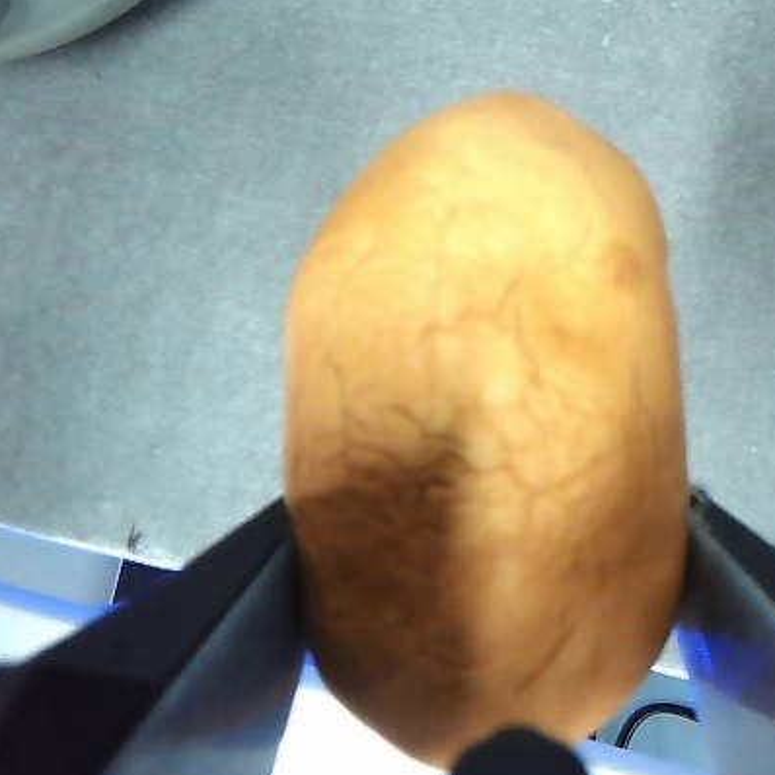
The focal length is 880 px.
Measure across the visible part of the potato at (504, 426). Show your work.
Physical span ≈ 4.8 cm
Edge pixels: (285, 441), (681, 415)
Span in pixels = √((681 − 285)² + (441 − 415)²) = 397 px
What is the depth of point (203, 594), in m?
0.092
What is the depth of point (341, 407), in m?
0.097
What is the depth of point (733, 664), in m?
0.103
